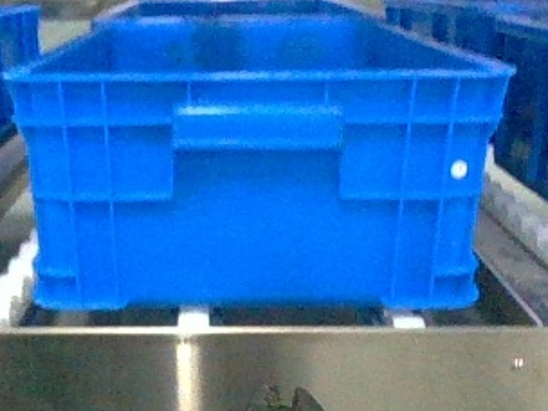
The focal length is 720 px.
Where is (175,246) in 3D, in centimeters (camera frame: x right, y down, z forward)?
(-6.8, 2.8, 49.0)

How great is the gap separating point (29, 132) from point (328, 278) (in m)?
0.223

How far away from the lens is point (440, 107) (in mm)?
470

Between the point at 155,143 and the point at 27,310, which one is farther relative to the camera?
the point at 27,310

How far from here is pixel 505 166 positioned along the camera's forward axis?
87.1cm

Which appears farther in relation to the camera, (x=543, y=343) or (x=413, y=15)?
(x=413, y=15)

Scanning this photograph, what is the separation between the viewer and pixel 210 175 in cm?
47.3

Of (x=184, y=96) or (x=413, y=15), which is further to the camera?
(x=413, y=15)

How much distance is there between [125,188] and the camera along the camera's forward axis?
0.470 metres

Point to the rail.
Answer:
[191, 388]

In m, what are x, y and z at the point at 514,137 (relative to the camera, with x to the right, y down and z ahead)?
(0.267, -0.074, 0.855)

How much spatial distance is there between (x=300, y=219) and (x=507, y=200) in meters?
0.334

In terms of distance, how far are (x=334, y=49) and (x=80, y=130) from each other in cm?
51.3

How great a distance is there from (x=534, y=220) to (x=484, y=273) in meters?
0.171

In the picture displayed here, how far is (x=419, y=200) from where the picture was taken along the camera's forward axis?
1.611 feet

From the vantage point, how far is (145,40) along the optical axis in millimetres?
852

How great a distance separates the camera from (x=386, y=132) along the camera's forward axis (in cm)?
47.2

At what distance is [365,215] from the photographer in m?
0.492
